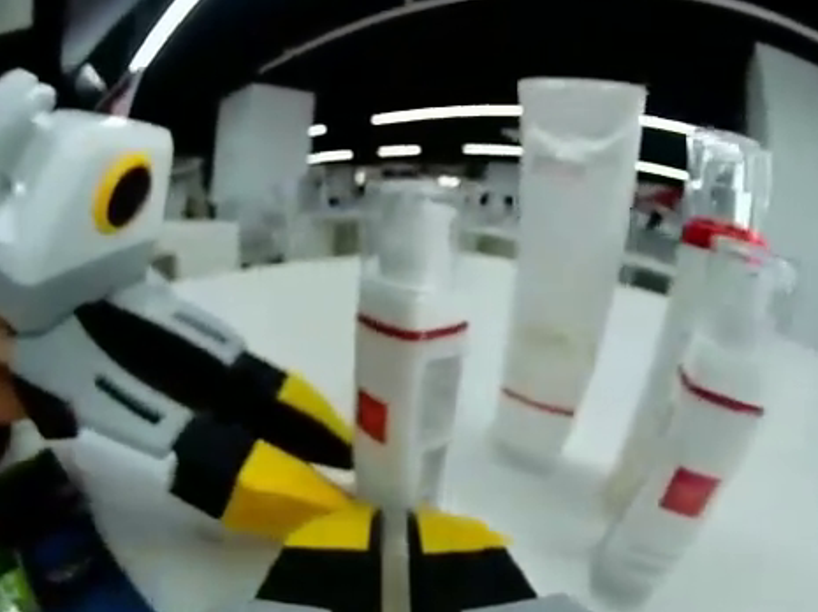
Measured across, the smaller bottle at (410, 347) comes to 0.030 m.
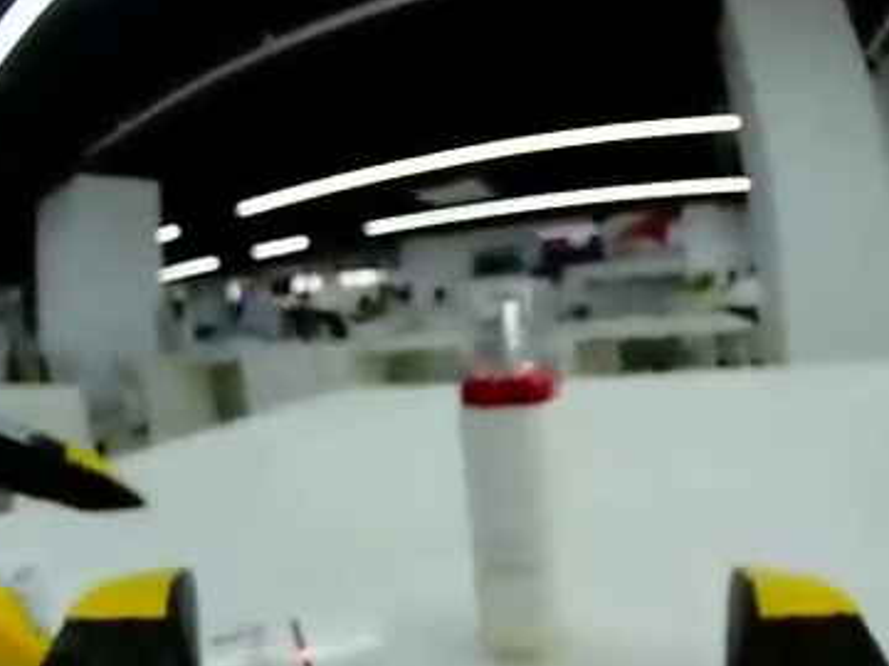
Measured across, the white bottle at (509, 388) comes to 0.034 m.
